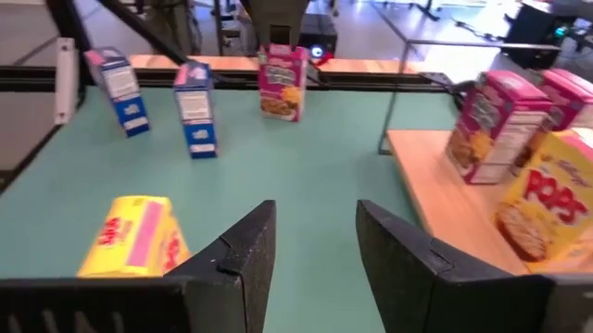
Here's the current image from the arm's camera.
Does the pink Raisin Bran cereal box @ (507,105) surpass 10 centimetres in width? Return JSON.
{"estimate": false}

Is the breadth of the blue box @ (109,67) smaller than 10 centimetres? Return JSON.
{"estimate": true}

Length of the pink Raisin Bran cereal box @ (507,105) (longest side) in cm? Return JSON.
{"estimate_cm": 12.6}

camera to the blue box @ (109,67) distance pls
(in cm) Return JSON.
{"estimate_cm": 42.4}

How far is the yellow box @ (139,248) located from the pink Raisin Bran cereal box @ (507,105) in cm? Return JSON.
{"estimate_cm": 36.7}

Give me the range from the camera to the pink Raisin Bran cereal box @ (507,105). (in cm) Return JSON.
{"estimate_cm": 31.4}

